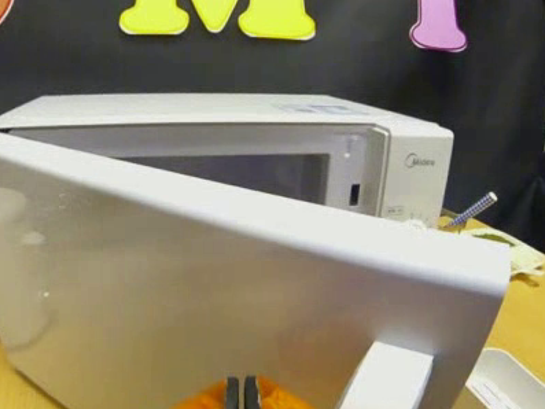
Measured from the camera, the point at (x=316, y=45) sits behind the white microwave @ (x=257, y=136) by 40.5 cm.
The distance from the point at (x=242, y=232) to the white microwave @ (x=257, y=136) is 19.9 cm.
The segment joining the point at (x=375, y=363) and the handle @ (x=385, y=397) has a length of 1.4 cm.
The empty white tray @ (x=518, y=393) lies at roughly 30.4 cm from the camera.
